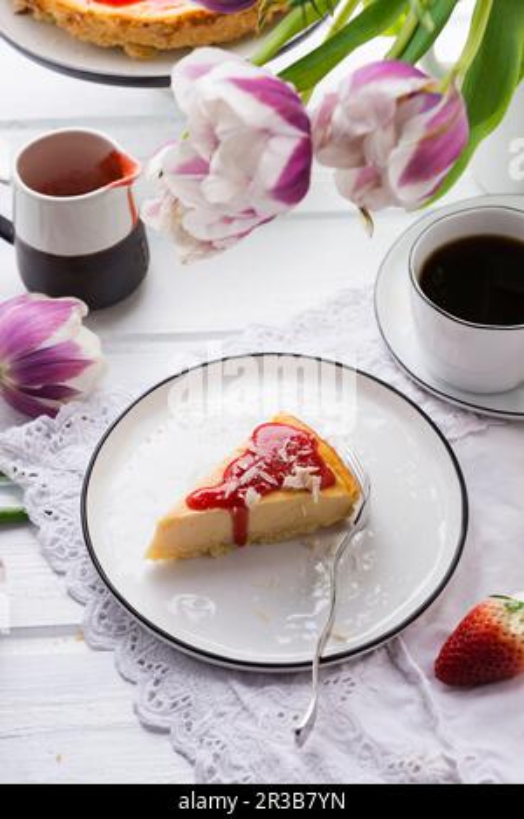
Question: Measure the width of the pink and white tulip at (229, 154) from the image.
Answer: 6.3 cm

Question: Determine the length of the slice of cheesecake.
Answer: 11.4 cm

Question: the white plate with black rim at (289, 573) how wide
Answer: 21.2 cm

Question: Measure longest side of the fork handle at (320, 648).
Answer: 11.1 cm

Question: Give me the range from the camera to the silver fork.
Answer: 102.4 cm

